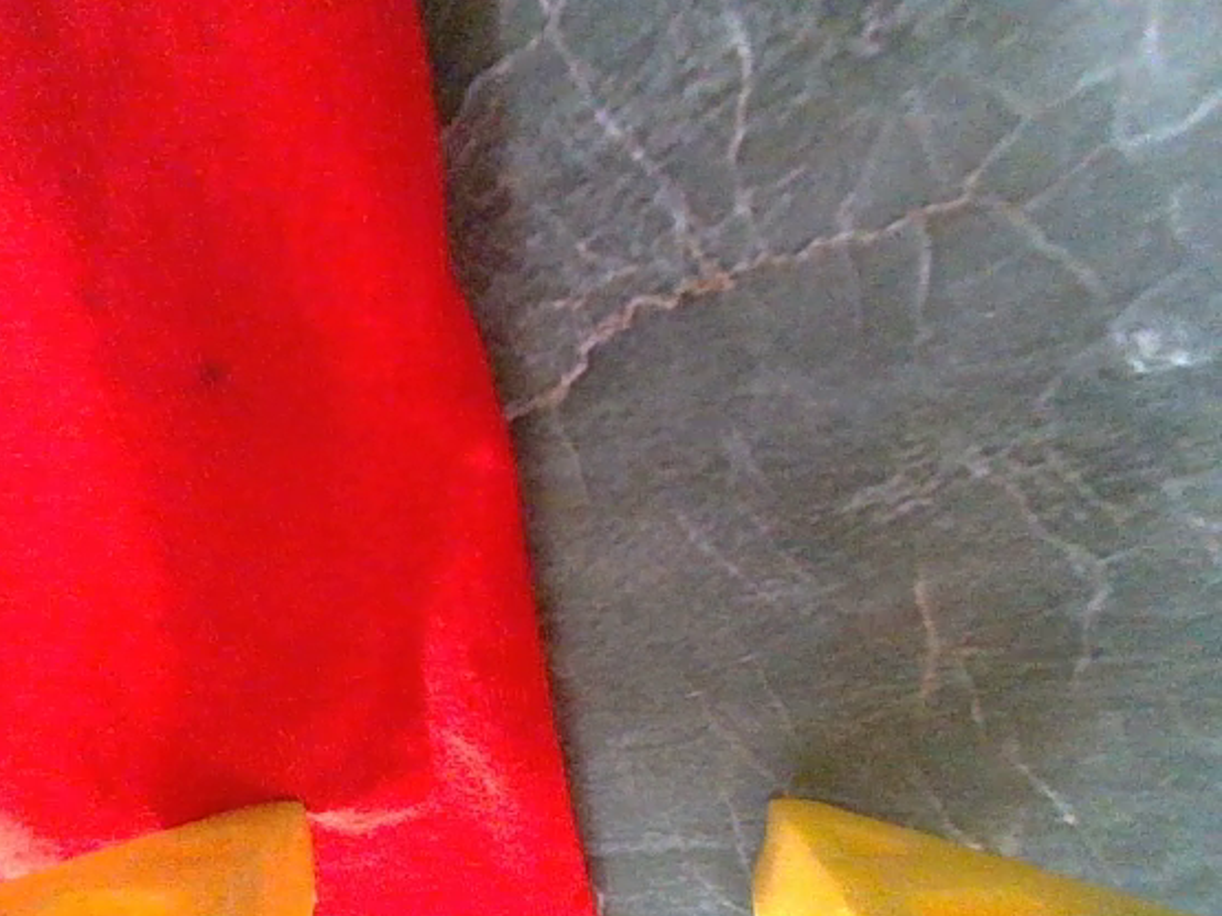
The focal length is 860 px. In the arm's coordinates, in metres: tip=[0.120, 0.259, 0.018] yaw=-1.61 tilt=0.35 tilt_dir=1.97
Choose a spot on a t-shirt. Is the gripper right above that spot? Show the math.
T-shirt: pixel (146, 434)
Where the gripper would land: (531, 833)
Gap right in the image ≈ -0.035 m
Gap up in the image ≈ 0.046 m
Image right, in the arm's axes = (cos(yaw), sin(yaw)) = (cos(-1.61), sin(-1.61)) = (-0.039, -0.999)
Image up, in the arm's axes = (-sin(yaw), cos(yaw)) = (0.999, -0.039)
Move = gap right · image right + gap up · image up = -0.035 · (-0.039, -0.999) + 0.046 · (0.999, -0.039) = (0.047, 0.033) m
New position = tip + move = (0.120, 0.259) + (0.047, 0.033) = (0.167, 0.292) m
Length of the move = √(0.047² + 0.033²) = 0.057 m
Lined up (within 0.02 m)? 0.057 ≥ 0.02, so no
